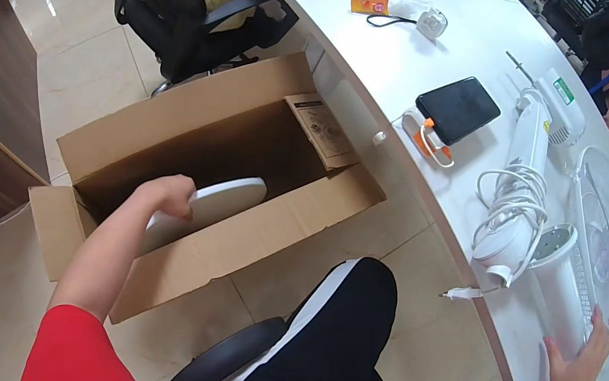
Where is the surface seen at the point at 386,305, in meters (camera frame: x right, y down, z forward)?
(0.174, 0.235, 0.614)

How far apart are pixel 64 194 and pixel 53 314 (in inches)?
13.62

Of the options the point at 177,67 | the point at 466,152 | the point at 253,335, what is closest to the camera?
the point at 466,152

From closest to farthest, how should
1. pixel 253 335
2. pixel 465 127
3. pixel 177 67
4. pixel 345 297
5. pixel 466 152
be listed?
pixel 465 127, pixel 466 152, pixel 253 335, pixel 345 297, pixel 177 67

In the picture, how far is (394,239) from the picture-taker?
3.942 feet

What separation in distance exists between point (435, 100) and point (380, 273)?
38.5 centimetres

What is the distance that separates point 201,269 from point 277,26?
745 mm

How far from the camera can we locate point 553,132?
0.47m

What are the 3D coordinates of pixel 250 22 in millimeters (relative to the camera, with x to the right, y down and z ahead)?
(-156, -514, 860)

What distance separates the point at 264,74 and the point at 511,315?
656 millimetres

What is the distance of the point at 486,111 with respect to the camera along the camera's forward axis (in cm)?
42.3

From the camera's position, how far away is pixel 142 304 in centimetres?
46.9

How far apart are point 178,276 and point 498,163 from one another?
22.82 inches

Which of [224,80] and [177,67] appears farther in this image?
[177,67]

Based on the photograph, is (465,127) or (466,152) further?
(466,152)

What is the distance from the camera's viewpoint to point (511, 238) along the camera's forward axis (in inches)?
12.19

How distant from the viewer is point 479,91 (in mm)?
439

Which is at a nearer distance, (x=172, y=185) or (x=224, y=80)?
(x=172, y=185)

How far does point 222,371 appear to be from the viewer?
1.440 feet

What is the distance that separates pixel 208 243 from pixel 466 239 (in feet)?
1.42

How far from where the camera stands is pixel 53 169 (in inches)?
39.50

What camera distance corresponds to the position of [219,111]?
25.30 inches

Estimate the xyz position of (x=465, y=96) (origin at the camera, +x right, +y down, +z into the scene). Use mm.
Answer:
(243, -143, 419)
